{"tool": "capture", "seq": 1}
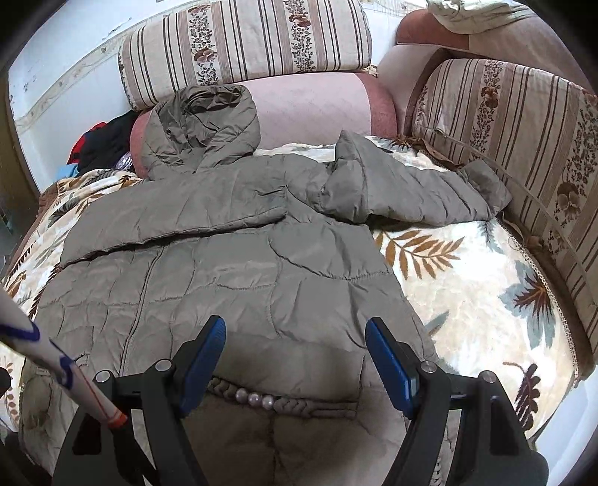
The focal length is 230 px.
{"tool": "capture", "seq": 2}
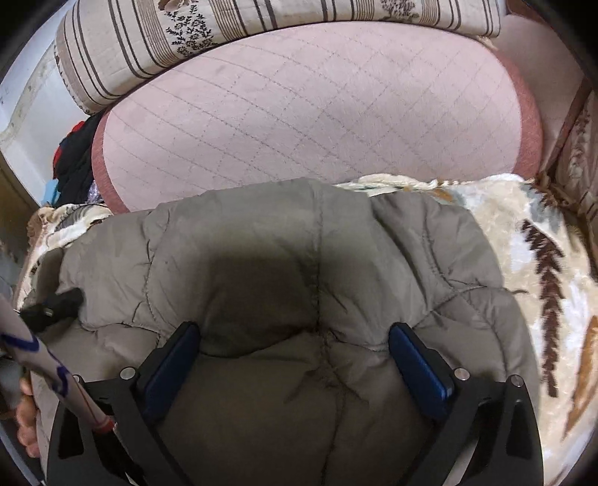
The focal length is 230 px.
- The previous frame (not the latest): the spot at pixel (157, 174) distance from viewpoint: 401 mm
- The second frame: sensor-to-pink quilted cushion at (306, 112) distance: 212 mm
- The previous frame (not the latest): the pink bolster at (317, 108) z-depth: 514 mm
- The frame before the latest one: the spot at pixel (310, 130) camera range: 547 mm
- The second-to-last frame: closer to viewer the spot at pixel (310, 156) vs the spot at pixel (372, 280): the spot at pixel (372, 280)
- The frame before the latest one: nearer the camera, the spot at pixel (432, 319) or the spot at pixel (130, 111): the spot at pixel (432, 319)
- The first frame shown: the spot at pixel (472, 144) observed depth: 354 mm
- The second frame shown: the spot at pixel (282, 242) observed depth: 103 mm
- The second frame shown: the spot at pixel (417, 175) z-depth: 252 mm
